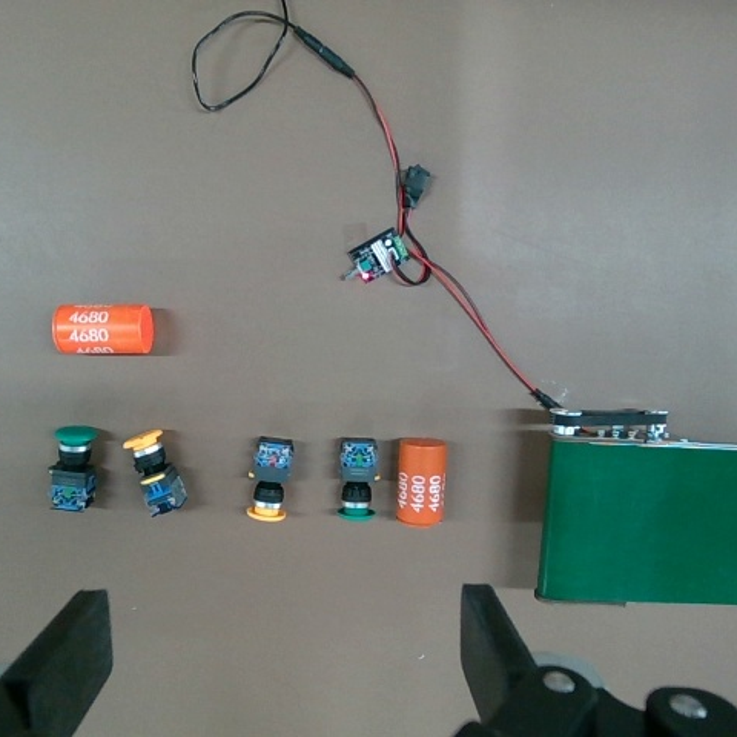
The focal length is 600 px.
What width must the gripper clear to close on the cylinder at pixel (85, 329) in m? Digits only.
0.045
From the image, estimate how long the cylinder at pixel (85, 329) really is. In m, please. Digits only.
0.089
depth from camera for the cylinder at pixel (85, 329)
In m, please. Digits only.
0.543
